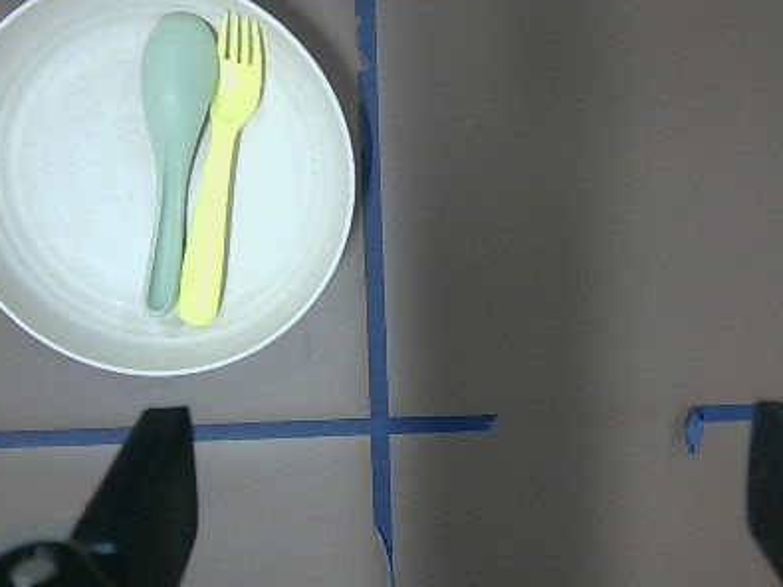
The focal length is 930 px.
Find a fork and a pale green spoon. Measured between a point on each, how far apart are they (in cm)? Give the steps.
Fork: pixel (238, 92), depth ~ 44.5 cm
Pale green spoon: pixel (181, 62), depth ~ 44.3 cm
Difference in the image plane ~ 3.0 cm
Depth difference = 44.5 - 44.3 = 0.2 cm
Total distance = sqrt(difference in the image plane**2 + depth difference**2) = sqrt(3.0**2 + 0.2**2) = 3.0 cm
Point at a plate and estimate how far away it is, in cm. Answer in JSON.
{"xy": [50, 185], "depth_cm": 47.4}
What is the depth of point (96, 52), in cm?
45.8
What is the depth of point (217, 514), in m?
0.514
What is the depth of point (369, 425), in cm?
50.3
